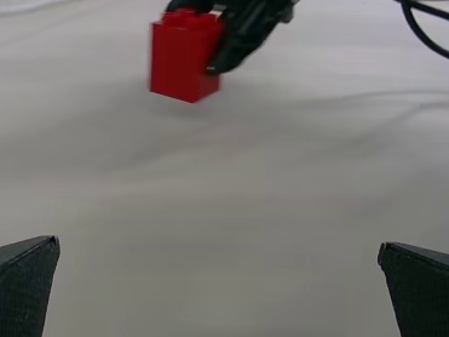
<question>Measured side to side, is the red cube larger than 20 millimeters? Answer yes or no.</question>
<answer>Yes</answer>
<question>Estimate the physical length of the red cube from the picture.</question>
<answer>58 millimeters</answer>
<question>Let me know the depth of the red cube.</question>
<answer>306 millimeters</answer>
